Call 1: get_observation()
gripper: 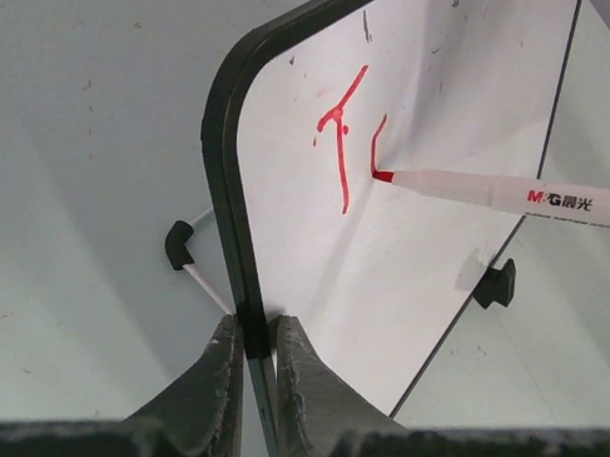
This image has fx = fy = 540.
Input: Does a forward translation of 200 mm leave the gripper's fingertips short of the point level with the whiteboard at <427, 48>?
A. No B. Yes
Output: A.
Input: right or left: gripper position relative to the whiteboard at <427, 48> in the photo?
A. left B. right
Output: A.
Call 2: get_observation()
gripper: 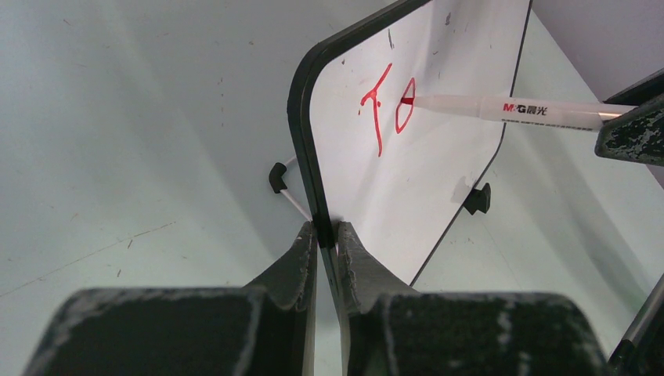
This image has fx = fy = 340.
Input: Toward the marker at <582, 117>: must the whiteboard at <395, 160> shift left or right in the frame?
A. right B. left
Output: A.
